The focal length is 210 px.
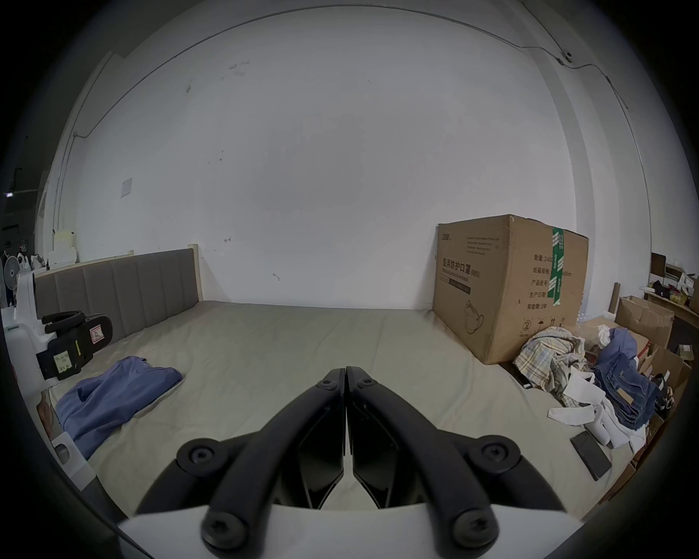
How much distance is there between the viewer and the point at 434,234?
107.4 centimetres

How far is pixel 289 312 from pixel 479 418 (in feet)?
3.12

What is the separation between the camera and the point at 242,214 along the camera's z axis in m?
1.10

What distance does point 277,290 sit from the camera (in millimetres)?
1174

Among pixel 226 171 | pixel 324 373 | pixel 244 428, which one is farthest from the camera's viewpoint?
pixel 226 171

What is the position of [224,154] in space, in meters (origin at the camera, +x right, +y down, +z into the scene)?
(-0.813, -0.817, 1.019)

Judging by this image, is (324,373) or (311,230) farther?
(311,230)

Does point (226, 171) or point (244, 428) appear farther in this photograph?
point (226, 171)

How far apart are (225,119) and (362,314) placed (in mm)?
1575

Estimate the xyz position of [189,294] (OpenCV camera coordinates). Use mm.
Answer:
(-1004, 88, 1050)

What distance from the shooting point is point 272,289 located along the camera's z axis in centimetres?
117.4

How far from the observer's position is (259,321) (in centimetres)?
90.6

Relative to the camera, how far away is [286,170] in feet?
3.40

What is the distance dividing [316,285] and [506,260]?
36.55 inches

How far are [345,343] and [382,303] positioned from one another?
1.534ft

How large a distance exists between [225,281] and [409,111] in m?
1.54

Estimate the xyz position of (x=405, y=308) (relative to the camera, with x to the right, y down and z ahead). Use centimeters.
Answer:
(32.2, 16.1, 116.0)

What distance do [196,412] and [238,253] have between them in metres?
0.99

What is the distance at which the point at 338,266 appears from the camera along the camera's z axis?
1.13 metres

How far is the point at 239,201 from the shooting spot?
1.08 m

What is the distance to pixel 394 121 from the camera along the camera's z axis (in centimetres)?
94.0

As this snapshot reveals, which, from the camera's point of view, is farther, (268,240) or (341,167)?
(268,240)

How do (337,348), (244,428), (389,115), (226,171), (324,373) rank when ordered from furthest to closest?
(226,171) → (389,115) → (337,348) → (324,373) → (244,428)
